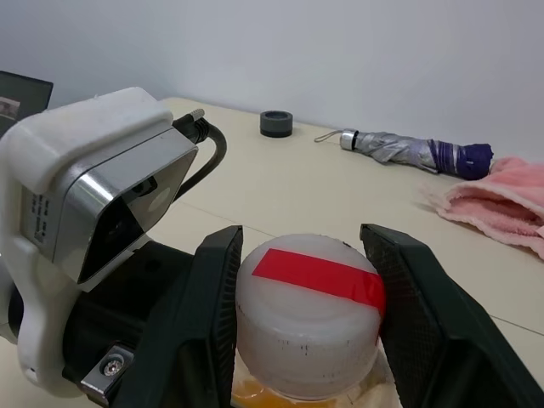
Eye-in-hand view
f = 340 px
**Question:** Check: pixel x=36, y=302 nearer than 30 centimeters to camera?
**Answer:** Yes

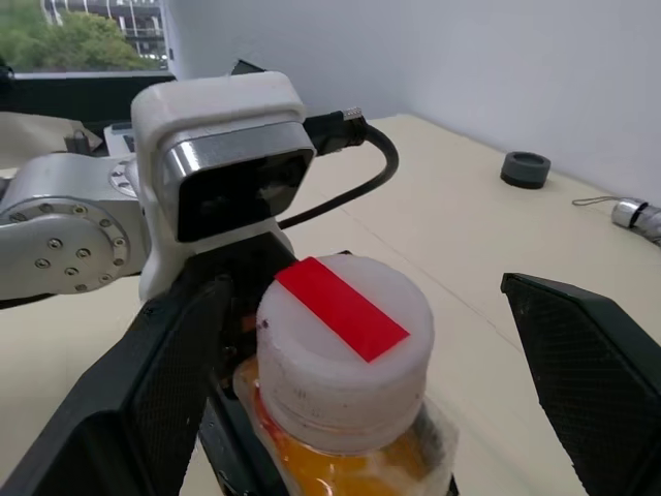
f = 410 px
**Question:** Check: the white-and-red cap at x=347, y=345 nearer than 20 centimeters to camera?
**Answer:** Yes

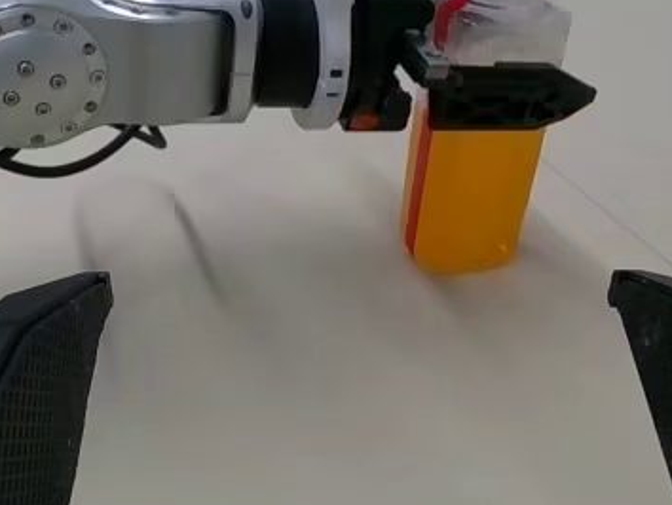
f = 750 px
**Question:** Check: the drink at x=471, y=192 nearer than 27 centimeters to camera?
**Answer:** No

